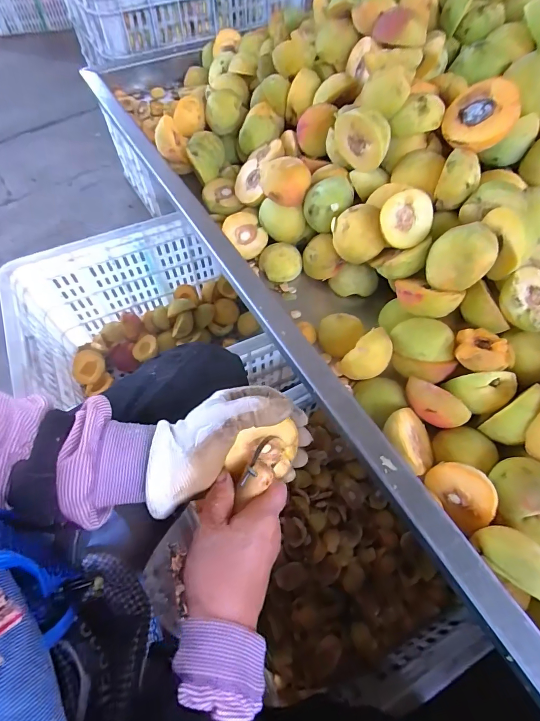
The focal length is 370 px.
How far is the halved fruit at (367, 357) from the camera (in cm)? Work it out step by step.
Edges: (383, 329), (340, 375)
Actual span ≈ 6.2 cm
Span in the image = √((383 - 340)² + (375 - 329)²) = 63 px
Distance from the camera = focal length · actual span / span in the image = 370 · 6.2 / 63 = 36.4 cm
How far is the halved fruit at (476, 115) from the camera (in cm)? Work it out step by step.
Edges: (444, 115), (520, 115)
Actual span ≈ 7.9 cm
Span in the image = 520 - 444 = 76 px
Distance from the camera = focal length · actual span / span in the image = 370 · 7.9 / 76 = 38.5 cm
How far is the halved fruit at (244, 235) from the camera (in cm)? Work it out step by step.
Edges: (228, 216), (258, 256)
Actual span ≈ 6.5 cm
Span in the image = √((258 - 228)² + (256 - 216)²) = 50 px
Distance from the camera = focal length · actual span / span in the image = 370 · 6.5 / 50 = 48.1 cm
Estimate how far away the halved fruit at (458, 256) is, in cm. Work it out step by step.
Edges: (427, 256), (497, 256)
Actual span ≈ 6.8 cm
Span in the image = 497 - 427 = 70 px
Distance from the camera = focal length · actual span / span in the image = 370 · 6.8 / 70 = 35.9 cm
